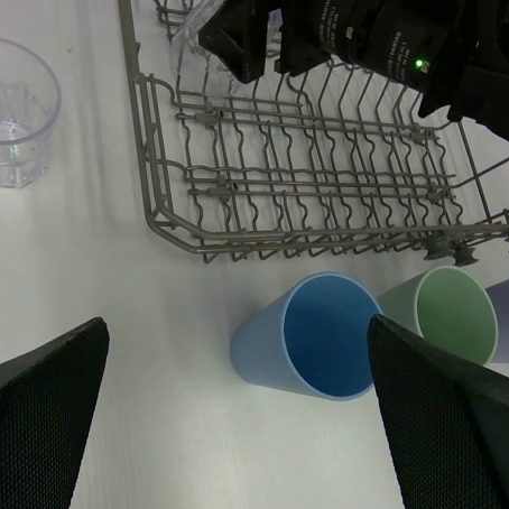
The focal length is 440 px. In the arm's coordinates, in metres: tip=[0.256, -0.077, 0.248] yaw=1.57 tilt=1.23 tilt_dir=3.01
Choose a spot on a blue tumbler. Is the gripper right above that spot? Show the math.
Blue tumbler: pixel (322, 336)
Spot straight below the gripper: (131, 381)
Gap right in the image: about 0.146 m
Gap up in the image: about 0.036 m
Image right, in the arm's axes = (cos(yaw), sin(yaw)) = (cos(1.57), sin(1.57)) = (0.001, 1.000)
Image up, in the arm's axes = (-sin(yaw), cos(yaw)) = (-1.000, 0.001)
Move = gap right * image right + gap up * image up = 0.146 * (0.001, 1.000) + 0.036 * (-1.000, 0.001) = (-0.036, 0.146) m
New position = tip + move = (0.256, -0.077) + (-0.036, 0.146) = (0.220, 0.069) m
Distance to move = sqrt((-0.036)^2 + 0.146^2) = 0.150 m
Lined up (within 0.02 m)? 0.150 >= 0.02, so no
